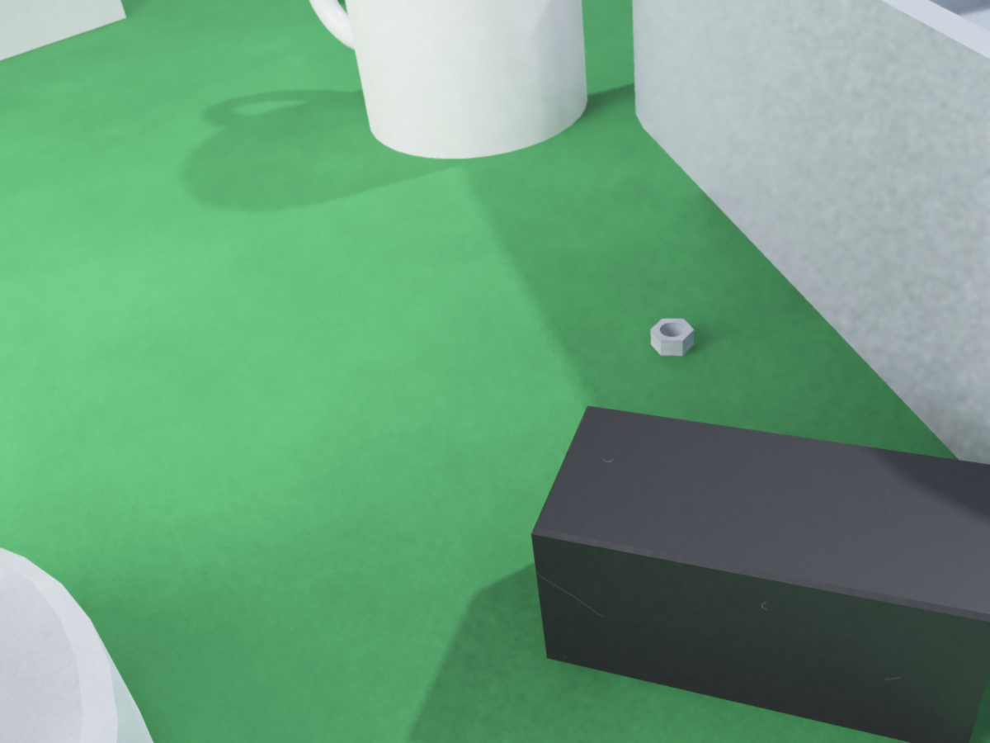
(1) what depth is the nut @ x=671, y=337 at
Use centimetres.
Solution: 27.0
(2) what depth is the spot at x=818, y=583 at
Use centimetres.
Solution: 16.5
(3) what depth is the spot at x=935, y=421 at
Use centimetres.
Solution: 23.7
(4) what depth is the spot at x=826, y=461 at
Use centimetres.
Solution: 18.5
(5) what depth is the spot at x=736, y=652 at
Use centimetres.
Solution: 18.1
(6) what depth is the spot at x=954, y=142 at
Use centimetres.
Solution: 20.5
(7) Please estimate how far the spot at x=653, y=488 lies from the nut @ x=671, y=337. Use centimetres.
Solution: 9.2
